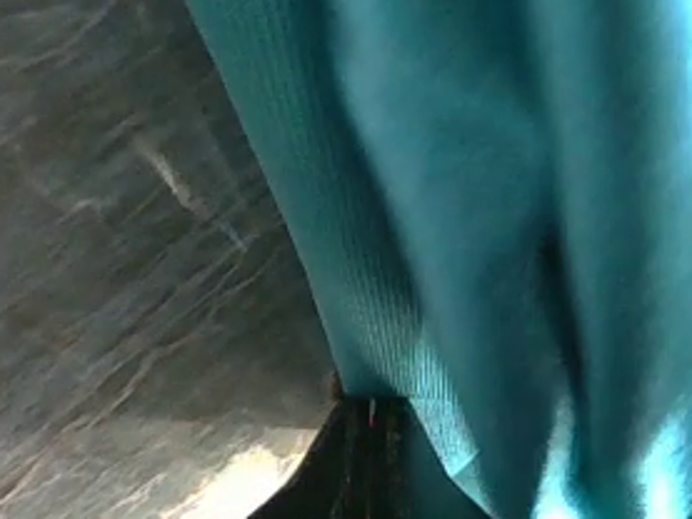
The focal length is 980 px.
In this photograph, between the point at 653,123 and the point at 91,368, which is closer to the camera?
the point at 653,123

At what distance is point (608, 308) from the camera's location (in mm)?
86

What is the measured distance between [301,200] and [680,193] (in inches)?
1.36

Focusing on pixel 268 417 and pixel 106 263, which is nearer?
pixel 106 263

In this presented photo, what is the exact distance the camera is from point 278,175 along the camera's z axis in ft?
0.297

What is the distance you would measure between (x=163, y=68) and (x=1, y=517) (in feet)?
0.180

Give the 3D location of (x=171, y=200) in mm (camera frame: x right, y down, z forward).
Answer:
(-16, -5, 89)

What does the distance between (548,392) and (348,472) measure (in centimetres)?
2.7

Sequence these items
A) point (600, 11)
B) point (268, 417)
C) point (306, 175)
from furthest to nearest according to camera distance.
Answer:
point (268, 417) > point (306, 175) > point (600, 11)

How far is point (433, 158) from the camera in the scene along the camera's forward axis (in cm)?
8.4

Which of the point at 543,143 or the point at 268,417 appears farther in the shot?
the point at 268,417

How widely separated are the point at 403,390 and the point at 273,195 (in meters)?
0.034

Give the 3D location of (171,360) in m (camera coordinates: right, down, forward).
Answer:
(-0.019, 0.011, 0.107)

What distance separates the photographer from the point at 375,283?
102 mm

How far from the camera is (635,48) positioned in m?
0.071

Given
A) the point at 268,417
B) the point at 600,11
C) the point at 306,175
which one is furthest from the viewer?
the point at 268,417

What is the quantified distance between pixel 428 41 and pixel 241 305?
4.3 centimetres

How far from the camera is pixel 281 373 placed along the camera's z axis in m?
0.127

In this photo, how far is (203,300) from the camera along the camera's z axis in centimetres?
10.3

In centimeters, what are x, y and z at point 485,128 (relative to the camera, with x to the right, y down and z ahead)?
(1.2, -1.1, 8.1)

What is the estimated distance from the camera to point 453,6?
7.6 centimetres

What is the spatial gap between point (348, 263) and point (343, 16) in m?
0.031

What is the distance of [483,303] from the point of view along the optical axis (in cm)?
9.2
